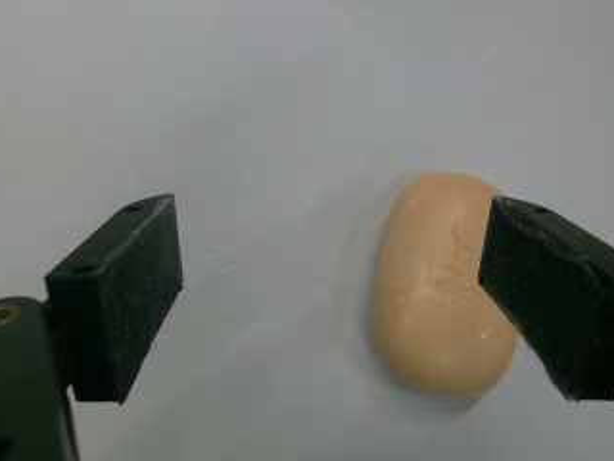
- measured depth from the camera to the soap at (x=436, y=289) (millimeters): 154
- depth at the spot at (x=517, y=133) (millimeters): 217
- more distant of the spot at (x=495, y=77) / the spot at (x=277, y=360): spot at (x=495, y=77)
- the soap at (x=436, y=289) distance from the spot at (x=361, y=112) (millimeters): 106
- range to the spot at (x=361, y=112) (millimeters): 217
